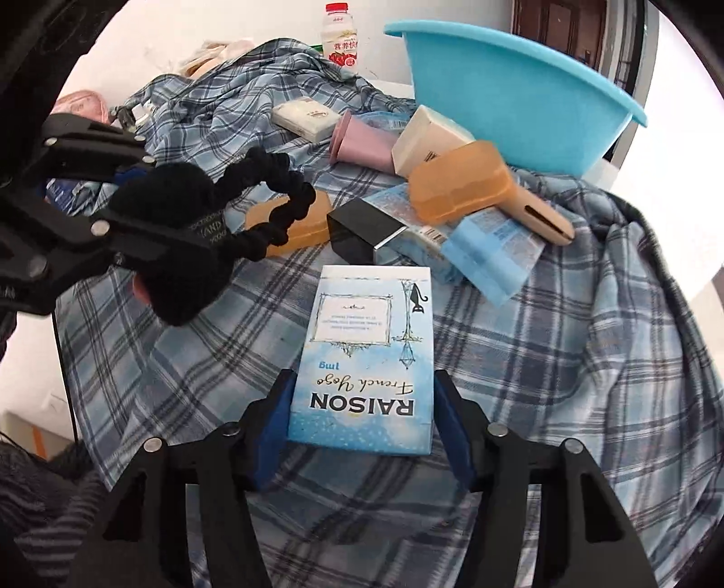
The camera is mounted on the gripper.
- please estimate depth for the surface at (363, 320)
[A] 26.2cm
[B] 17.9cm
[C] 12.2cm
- C
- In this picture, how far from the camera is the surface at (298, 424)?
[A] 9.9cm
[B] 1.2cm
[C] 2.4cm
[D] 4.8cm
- A
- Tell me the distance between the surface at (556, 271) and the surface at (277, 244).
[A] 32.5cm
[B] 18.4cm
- B
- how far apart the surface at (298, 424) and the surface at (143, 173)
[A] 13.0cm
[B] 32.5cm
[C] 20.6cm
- A
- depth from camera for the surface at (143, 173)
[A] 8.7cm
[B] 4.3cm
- A
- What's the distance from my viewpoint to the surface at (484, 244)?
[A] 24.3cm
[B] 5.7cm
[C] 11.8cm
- C
